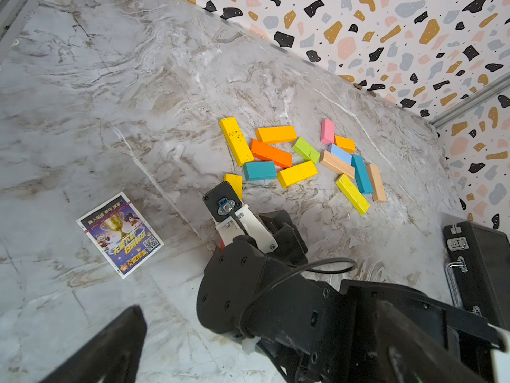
Guess how far the printed card is from the lens. Round it. -> Roughly 12 in
Report the longest visible dimension of the printed card. Round it. -> Roughly 3 in
